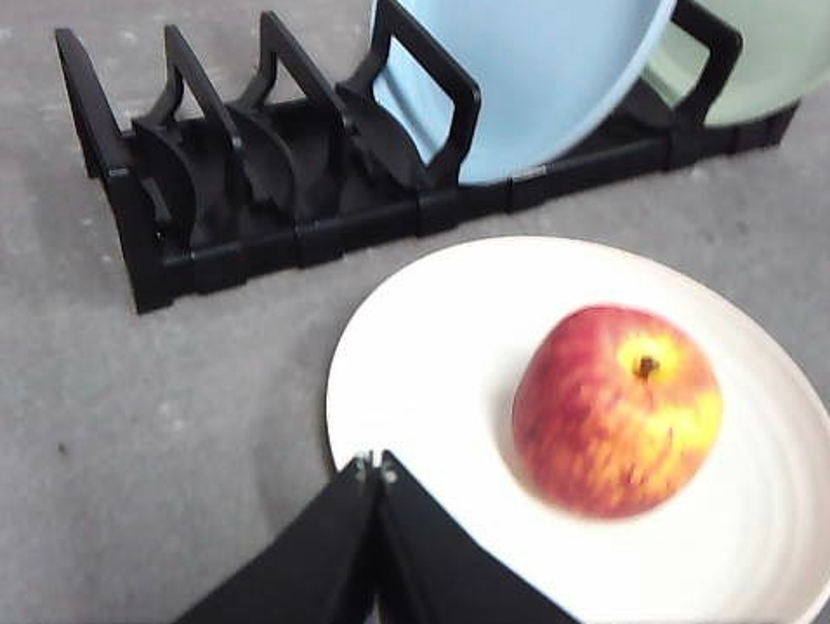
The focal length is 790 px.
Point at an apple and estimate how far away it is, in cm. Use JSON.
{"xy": [617, 407], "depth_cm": 26.9}
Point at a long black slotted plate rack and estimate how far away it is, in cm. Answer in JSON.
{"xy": [270, 195], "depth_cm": 39.9}
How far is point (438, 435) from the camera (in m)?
0.322
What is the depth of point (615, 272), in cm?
37.7
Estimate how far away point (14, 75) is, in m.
0.486
